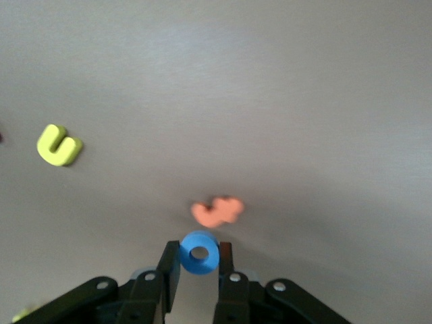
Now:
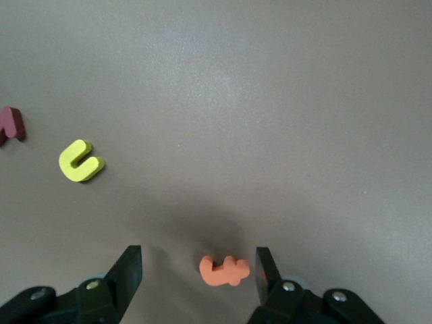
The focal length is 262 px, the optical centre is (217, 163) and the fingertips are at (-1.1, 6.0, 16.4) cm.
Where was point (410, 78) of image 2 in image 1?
out of view
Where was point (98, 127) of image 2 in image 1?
[66, 109]
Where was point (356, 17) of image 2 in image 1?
out of view
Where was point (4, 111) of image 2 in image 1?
out of view
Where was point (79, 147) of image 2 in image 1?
[52, 132]
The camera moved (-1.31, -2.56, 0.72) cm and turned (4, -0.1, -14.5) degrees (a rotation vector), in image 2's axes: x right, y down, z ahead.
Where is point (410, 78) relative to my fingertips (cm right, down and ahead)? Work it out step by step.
In image 1: out of view, so can't triangulate
Depth ≈ 16.2 cm
Right of the camera ≈ 12.1 cm
Down from the camera ≈ -5.3 cm
Offset = (right, down, depth) − fingertips = (12.1, -5.3, 16.2) − (-1.1, 6.0, 16.4) = (13.2, -11.3, -0.2) cm
Between the fingers? no
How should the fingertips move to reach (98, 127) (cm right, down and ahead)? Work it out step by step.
In image 1: (66, 109)
Lens distortion: small
With the camera's turn undone = (66, 109) rotated by (-4, 0.1, 14.5) degrees = (85, 92)
Shift in y = 92 − 127 = -35 px
Pixels from centre = 92 − 163 = -71 px
Depth = (focal length × move down − pixels from centre × move ahead) ÷ shift = (262 × (-2.56) − (-71) × 0.72) ÷ (-35) = (-670.72 − (-51.12)) ÷ (-35) = -619.6 ÷ (-35) = 17.7 cm
Right of the camera = (x − centre x) × depth ÷ focal length = (98 − 217) × 17.7 ÷ 262 = -8.0 cm
Down from the camera = (y − centre y) × depth ÷ focal length = (127 − 163) × 17.7 ÷ 262 = -2.4 cm
Offset = (right, down, depth) − fingertips = (-8.0, -2.4, 17.7) − (-1.1, 6.0, 16.4) = (-6.9, -8.4, 1.3) cm
Between the fingers? no
